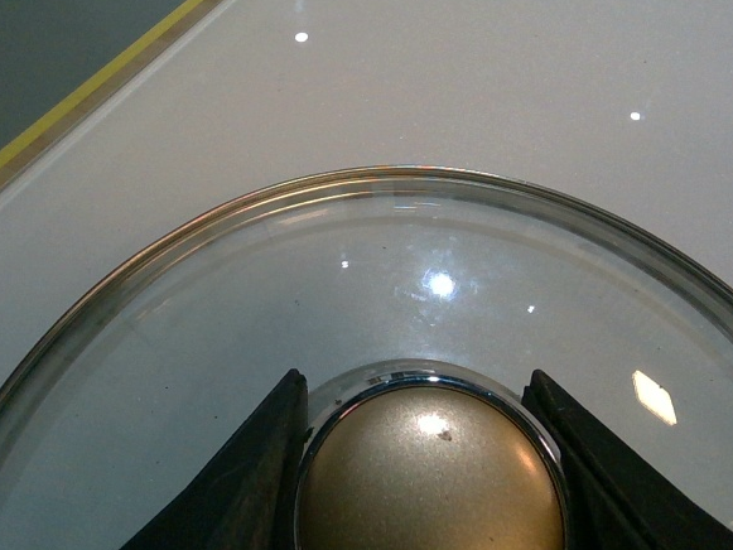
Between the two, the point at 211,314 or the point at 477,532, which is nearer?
the point at 477,532

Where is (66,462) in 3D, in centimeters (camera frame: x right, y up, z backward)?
(-8.6, -5.4, -14.2)

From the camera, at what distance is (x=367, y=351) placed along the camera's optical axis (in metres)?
0.163

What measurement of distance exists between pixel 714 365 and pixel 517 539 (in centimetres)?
12.1

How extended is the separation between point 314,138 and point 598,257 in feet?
0.411

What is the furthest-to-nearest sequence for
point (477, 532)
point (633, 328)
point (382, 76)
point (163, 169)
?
point (382, 76), point (163, 169), point (633, 328), point (477, 532)

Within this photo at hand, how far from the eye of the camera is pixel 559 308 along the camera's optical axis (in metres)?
0.168

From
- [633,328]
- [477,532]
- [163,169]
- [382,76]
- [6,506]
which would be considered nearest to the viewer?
[477,532]

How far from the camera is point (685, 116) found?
0.226 m

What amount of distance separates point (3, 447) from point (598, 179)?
221 millimetres

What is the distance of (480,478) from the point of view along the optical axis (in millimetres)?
74

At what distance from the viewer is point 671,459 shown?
14.2 centimetres

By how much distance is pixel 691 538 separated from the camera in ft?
0.196

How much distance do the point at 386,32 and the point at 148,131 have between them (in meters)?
0.135

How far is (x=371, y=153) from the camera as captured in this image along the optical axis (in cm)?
21.2

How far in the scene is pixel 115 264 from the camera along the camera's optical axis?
0.183 meters

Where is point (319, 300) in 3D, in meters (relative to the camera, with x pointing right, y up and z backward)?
(-0.016, -0.009, -0.172)

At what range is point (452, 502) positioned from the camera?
0.237 ft

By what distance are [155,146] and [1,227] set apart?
6.8cm

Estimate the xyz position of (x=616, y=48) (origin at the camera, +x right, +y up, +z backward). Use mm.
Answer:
(129, 117, -258)

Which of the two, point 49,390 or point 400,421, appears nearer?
point 400,421

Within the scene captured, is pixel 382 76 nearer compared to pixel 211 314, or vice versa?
pixel 211 314

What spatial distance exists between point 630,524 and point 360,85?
22.2 centimetres
